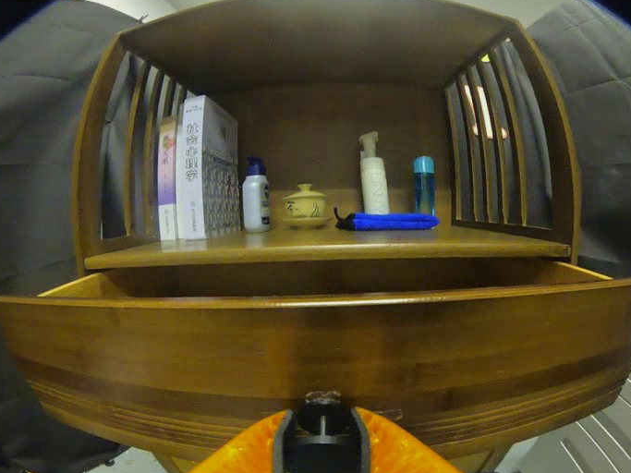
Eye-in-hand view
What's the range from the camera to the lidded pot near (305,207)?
47.5 centimeters
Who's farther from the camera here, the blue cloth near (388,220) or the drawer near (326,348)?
the blue cloth
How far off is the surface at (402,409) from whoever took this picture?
14.5 centimeters
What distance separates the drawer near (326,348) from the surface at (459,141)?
55.4 centimeters
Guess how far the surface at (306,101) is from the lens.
58.2 centimeters
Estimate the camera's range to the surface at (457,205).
55.5 centimeters
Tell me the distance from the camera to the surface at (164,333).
14.7 centimeters
